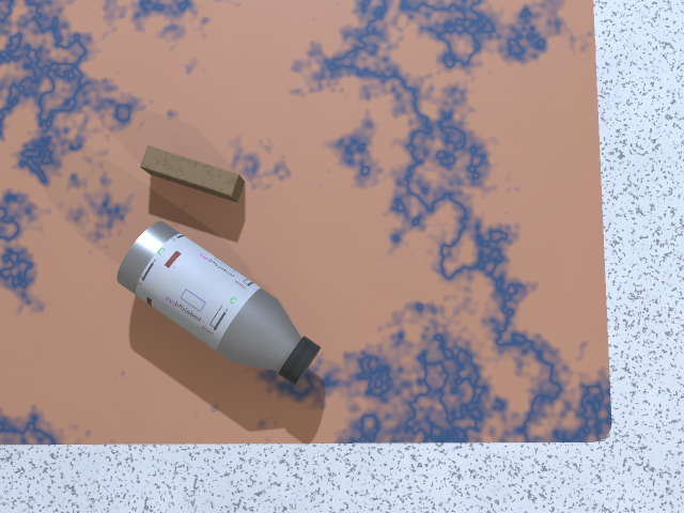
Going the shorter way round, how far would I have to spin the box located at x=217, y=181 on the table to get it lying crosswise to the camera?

18°

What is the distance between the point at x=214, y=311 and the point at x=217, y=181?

90 millimeters

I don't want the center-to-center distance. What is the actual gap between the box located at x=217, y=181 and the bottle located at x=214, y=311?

30 millimeters

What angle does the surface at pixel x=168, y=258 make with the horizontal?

20°

